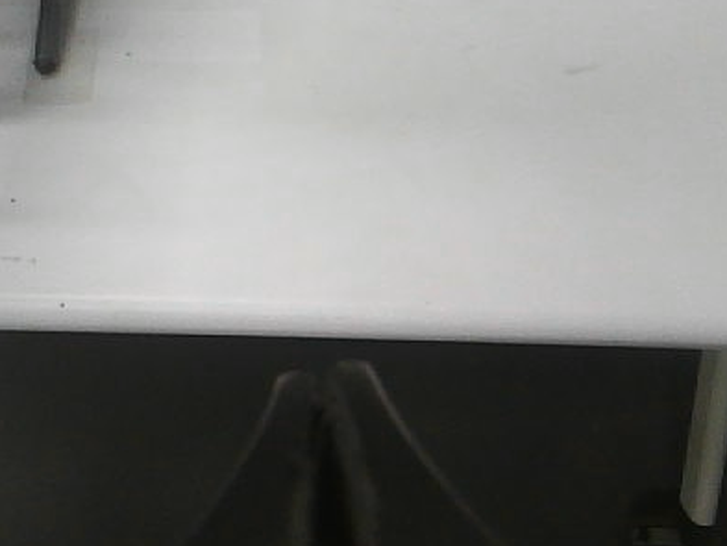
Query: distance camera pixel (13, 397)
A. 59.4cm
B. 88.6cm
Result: B
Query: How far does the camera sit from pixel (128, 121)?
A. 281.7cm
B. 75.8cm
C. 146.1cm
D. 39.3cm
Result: D
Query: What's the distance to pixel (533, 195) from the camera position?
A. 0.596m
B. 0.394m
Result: B
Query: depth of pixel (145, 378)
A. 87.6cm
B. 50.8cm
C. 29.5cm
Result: A
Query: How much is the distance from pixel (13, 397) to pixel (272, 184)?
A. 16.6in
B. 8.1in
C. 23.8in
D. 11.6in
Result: C
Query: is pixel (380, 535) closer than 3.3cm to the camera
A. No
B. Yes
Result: A
